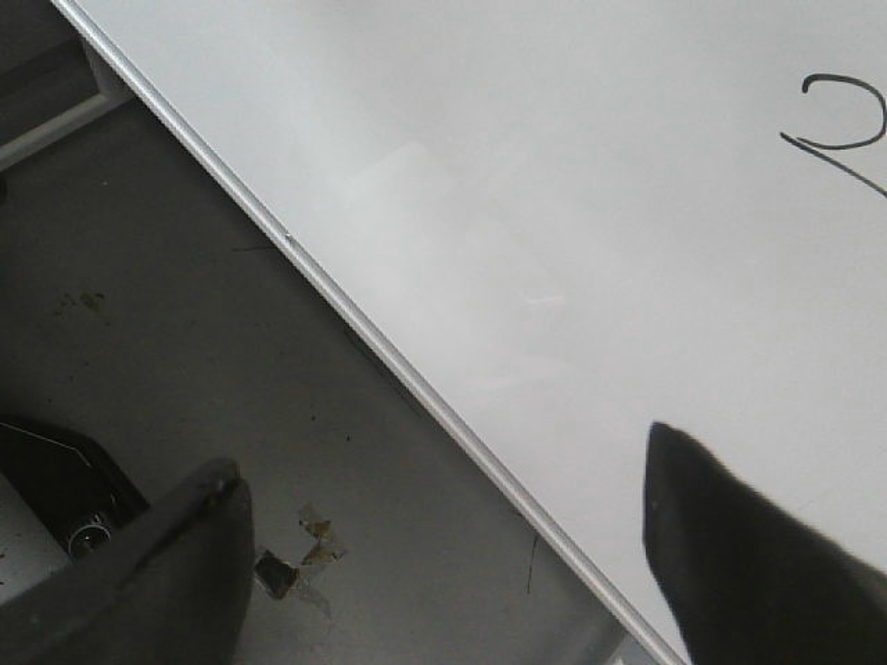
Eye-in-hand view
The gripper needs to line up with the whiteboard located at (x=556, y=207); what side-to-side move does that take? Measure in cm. 6.3 to the right
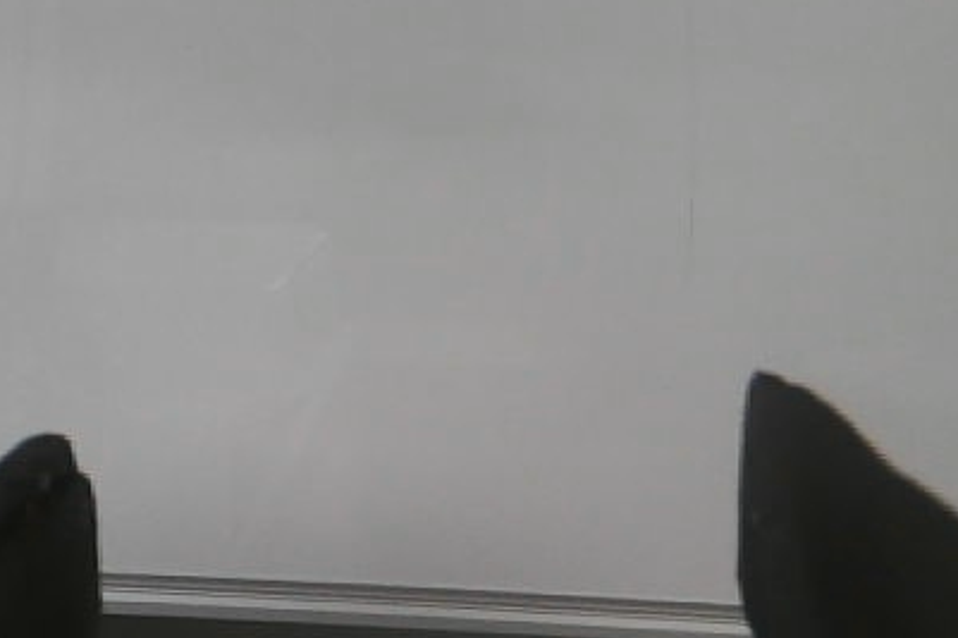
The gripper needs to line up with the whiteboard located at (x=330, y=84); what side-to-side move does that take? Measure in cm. 2.4 to the left
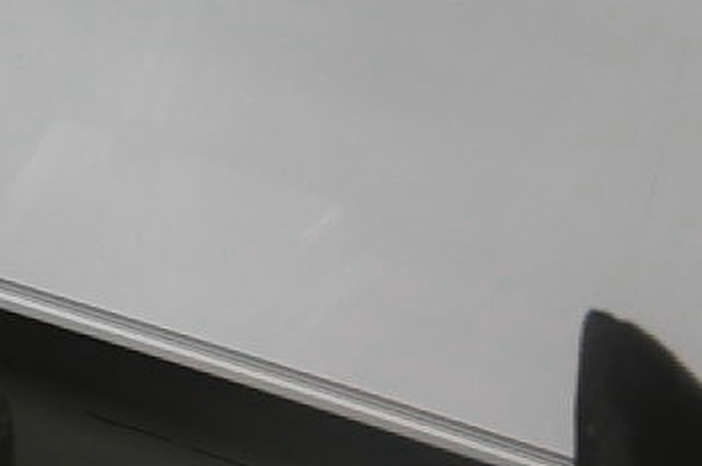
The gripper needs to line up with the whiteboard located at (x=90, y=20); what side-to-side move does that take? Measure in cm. 9.4 to the left
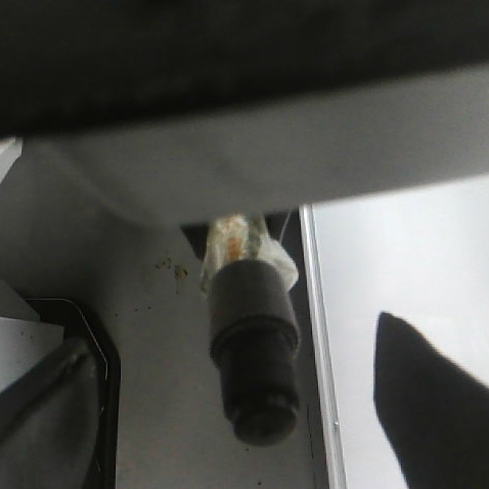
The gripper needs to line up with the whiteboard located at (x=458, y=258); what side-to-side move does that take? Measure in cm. 17.1 to the right
